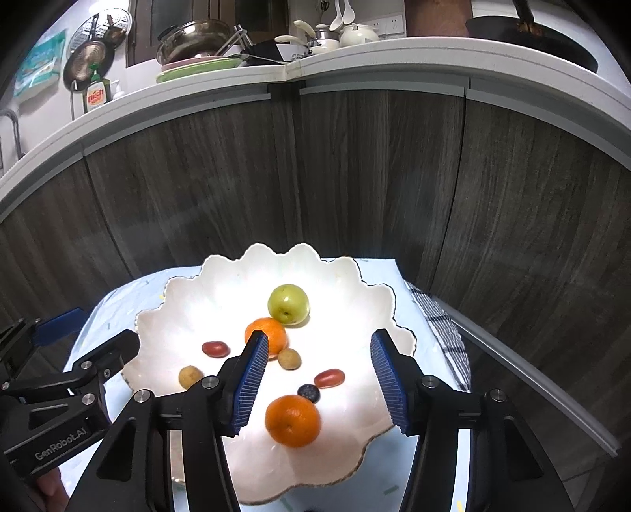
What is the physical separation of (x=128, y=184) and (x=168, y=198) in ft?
0.306

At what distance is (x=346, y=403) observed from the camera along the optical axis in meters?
0.199

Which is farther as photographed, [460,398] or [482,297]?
[482,297]

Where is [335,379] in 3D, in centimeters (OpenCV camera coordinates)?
(1.6, 10.3, 21.4)

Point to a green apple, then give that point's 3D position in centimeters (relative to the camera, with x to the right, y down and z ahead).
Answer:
(288, 304), at (-3.3, 3.7, 25.9)

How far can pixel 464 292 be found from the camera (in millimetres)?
316

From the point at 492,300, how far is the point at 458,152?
206 mm

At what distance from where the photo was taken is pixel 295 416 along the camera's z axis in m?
0.164

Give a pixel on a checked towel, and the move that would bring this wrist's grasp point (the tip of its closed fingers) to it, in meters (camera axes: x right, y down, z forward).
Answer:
(446, 335), offset (0.155, 0.043, 0.131)

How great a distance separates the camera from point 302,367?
0.785 feet

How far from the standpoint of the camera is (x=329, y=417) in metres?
0.191

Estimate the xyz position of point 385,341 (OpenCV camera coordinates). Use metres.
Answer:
(0.030, 0.032, 0.103)

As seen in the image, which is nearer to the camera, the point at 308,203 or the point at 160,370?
the point at 160,370

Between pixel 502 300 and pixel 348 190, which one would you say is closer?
pixel 502 300

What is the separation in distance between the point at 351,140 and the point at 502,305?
13.84 inches

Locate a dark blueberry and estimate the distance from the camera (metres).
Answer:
(308, 392), 0.204 metres

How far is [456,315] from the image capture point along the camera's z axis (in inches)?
13.47

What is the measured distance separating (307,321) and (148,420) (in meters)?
0.237

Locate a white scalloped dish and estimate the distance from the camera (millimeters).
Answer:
(347, 299), 270 millimeters

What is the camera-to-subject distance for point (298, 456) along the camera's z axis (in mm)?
159

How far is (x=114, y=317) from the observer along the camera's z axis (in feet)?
0.960
